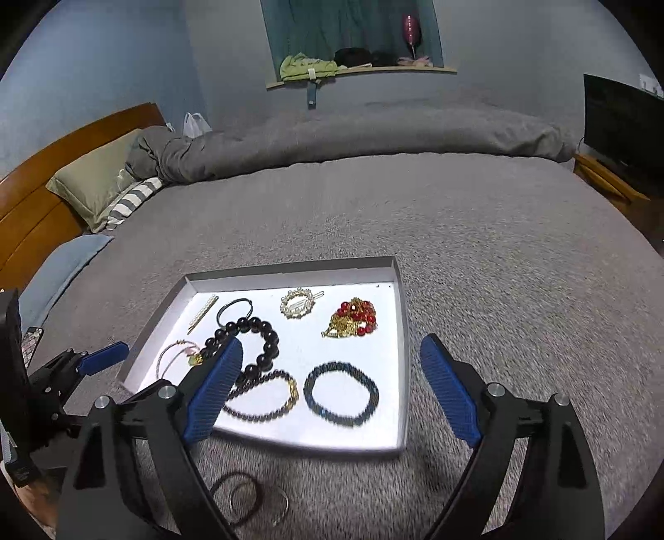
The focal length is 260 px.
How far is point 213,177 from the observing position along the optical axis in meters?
0.810

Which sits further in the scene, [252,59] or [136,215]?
[252,59]

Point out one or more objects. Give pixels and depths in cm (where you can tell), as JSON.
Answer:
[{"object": "blue-green bracelet", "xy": [340, 393]}, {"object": "thin hoop", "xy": [233, 310]}, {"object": "blanket", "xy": [498, 270], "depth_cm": 26.2}, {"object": "pearl bar clip", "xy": [202, 314], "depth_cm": 30.2}, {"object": "small dark bead chain", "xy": [265, 395]}, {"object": "phone", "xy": [30, 339]}]

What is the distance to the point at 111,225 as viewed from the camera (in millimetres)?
741

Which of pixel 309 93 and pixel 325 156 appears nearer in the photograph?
pixel 325 156

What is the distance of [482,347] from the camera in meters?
0.195

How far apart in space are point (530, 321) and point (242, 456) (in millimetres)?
294

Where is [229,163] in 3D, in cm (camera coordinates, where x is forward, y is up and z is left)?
(76.5, 37.0, 33.7)

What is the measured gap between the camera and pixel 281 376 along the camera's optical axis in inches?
8.57

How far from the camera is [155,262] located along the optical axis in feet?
1.474

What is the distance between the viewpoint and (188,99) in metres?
1.590

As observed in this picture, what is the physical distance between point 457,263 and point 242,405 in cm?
28.5

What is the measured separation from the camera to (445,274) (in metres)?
0.279

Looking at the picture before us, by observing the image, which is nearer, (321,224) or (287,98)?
(321,224)

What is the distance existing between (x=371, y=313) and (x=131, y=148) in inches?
52.98

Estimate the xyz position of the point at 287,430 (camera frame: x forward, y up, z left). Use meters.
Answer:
(0.176, -0.127, 0.033)

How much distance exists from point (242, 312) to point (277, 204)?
30.2cm

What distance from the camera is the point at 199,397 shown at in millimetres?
69
